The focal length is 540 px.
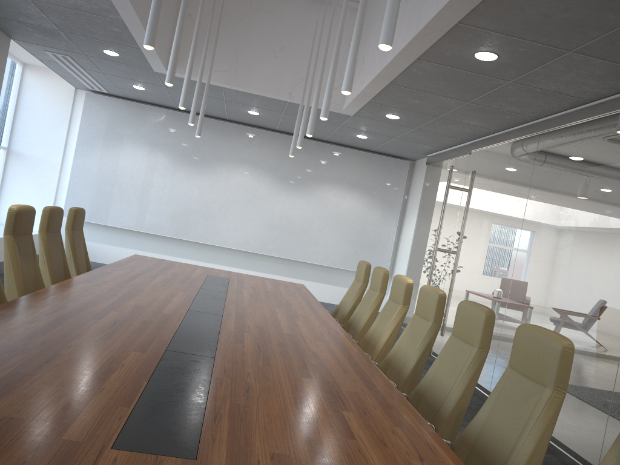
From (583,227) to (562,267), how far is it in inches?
18.9

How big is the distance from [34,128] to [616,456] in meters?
11.0

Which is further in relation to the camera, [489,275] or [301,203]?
[301,203]

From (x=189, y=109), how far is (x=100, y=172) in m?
2.12

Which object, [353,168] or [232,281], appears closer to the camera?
[232,281]

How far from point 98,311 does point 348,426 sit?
1962 mm

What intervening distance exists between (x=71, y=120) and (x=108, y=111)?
79 cm

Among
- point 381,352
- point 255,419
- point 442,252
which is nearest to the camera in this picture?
point 255,419

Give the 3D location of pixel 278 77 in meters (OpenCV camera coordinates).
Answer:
(-0.46, -2.27, 7.87)

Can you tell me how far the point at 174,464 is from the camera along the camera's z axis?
5.37ft

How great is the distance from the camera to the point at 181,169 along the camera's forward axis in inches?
419

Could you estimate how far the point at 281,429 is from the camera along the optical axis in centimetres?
207

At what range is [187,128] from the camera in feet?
34.9

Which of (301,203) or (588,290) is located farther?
(301,203)

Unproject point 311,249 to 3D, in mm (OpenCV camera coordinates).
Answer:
(31, 355, 11041)

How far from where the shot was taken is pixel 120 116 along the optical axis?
34.4ft

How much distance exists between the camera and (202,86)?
27.2 ft

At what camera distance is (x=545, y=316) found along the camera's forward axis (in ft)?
18.7

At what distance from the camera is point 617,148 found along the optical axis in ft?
16.7

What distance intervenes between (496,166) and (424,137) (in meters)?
1.68

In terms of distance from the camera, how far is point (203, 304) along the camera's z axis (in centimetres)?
443

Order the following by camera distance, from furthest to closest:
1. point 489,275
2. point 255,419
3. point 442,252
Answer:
point 442,252 > point 489,275 > point 255,419

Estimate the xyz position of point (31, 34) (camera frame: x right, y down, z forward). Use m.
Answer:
(-3.69, -2.63, 7.12)
